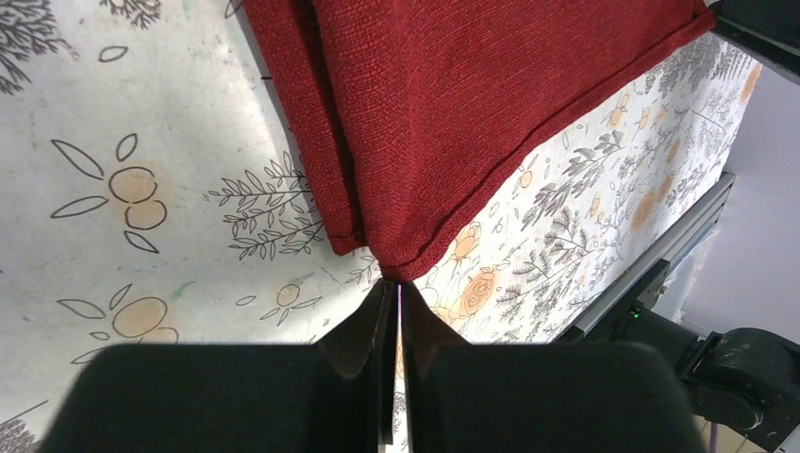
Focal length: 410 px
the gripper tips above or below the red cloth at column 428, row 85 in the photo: below
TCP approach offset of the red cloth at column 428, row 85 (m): 0.041
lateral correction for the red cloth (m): right by 0.011
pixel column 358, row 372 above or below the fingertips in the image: below
